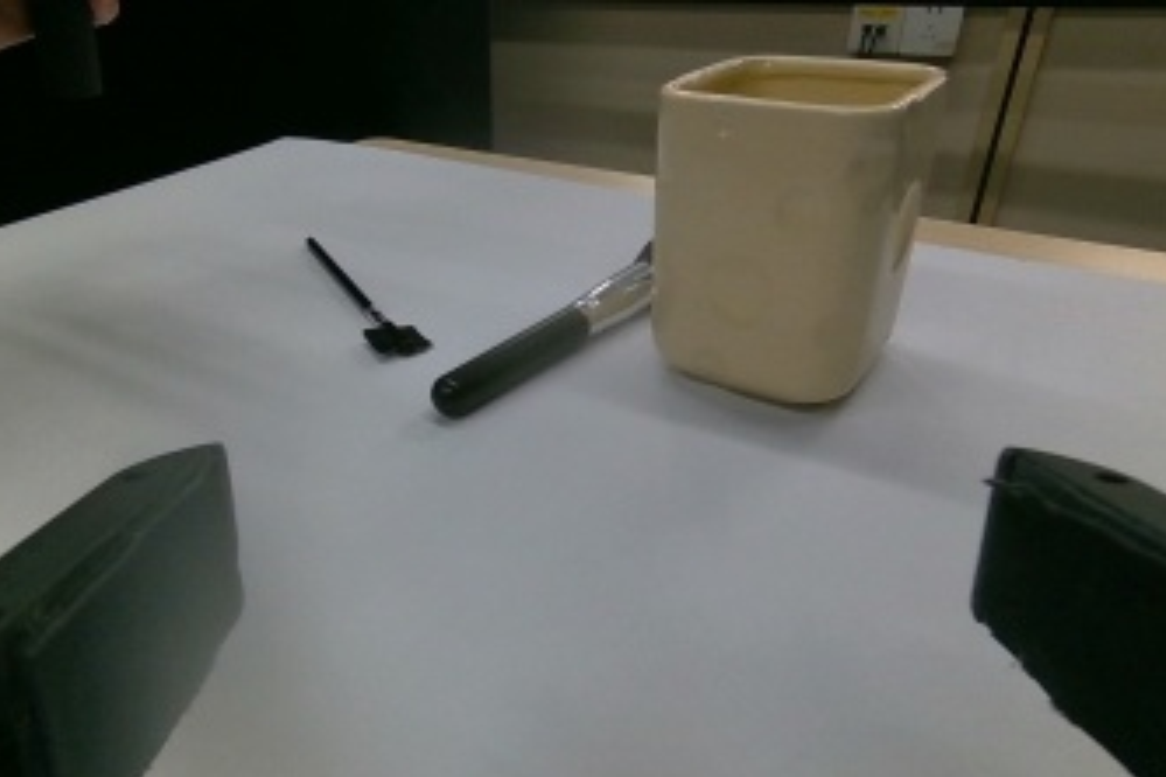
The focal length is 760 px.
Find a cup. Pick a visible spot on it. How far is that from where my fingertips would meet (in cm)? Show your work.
Where the fingertips would meet: pixel (594, 463), depth ≈ 11.2 cm
Cup: pixel (796, 134), depth ≈ 23.1 cm
Ahead = object depth − fingertip depth = 23.1 − 11.2 = 11.9 cm
Right of the fingertips ≈ 7.1 cm
Down from the fingertips ≈ -9.3 cm
Total distance = √(ahead² + right² + down²) = √(11.9² + 7.1² + (-9.3)²) = 16.7 cm
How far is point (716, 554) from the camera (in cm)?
22.6
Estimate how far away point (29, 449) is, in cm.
29.5
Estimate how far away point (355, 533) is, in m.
0.243
